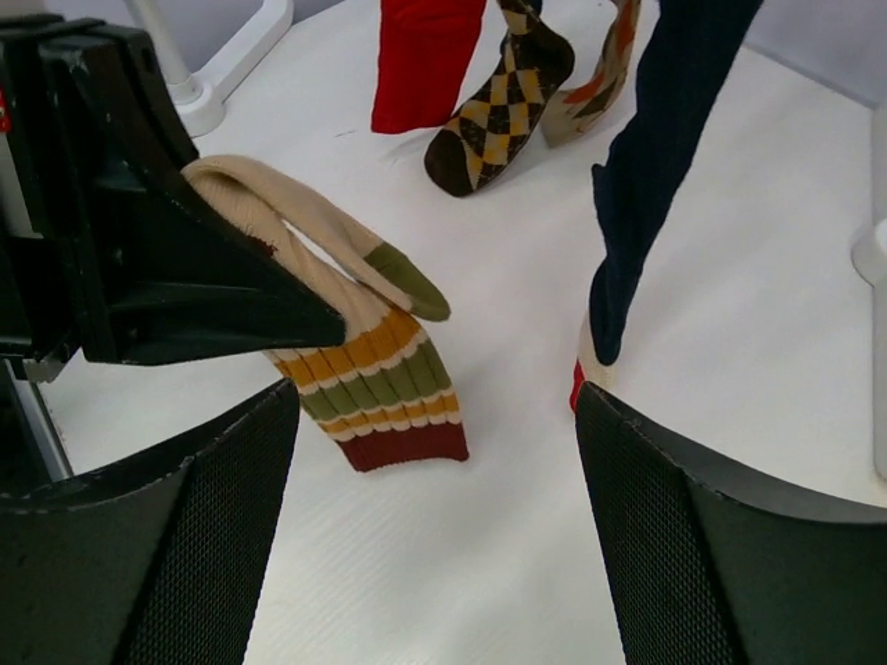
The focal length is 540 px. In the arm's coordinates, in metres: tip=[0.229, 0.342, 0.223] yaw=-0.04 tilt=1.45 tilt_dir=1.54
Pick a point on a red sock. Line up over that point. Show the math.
Red sock: pixel (430, 35)
Going straight down, the gripper lands at: (467, 550)
Gap right in the picture ≈ -0.015 m
Gap up in the picture ≈ 0.310 m
Picture right, in the arm's axes = (cos(yaw), sin(yaw)) = (cos(-0.04), sin(-0.04)) = (0.999, -0.040)
Picture up, in the arm's axes = (-sin(yaw), cos(yaw)) = (0.040, 0.999)
Move = gap right · picture right + gap up · picture up = -0.015 · (0.999, -0.040) + 0.310 · (0.040, 0.999) = (-0.003, 0.310) m
Target = tip + move = (0.229, 0.342) + (-0.003, 0.310) = (0.226, 0.652) m
Distance to move = √((-0.003)² + 0.310²) = 0.310 m
Lined up already (within 0.02 m)? 0.310 ≥ 0.02, so no
